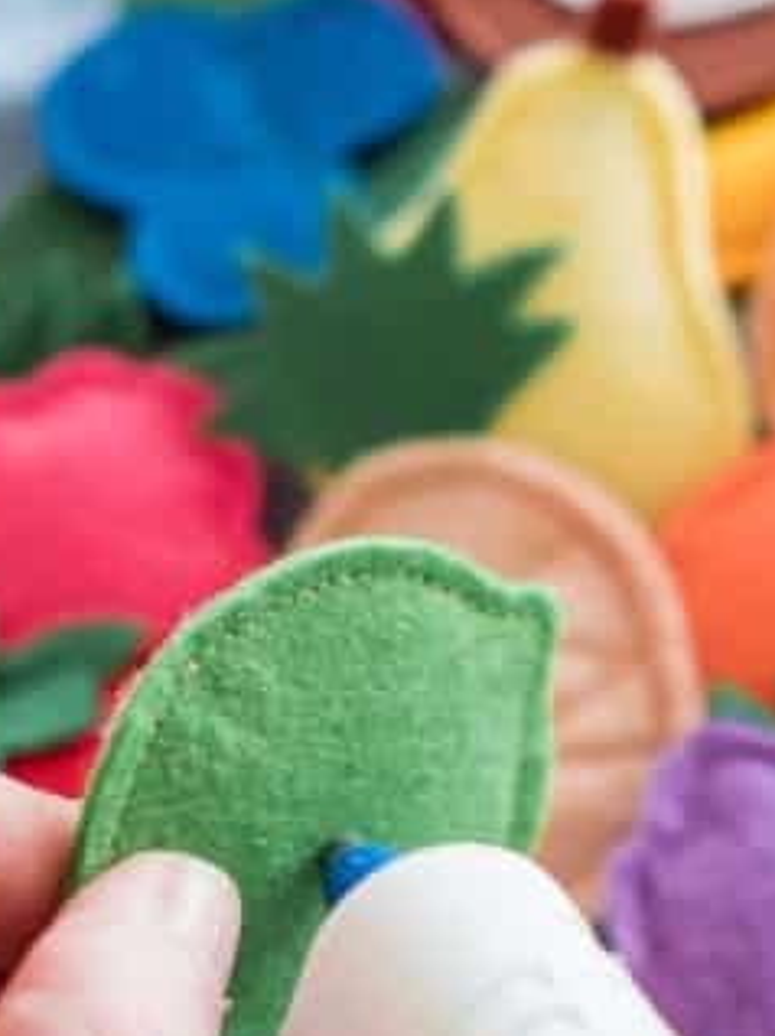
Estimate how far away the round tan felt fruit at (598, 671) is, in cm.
43.2
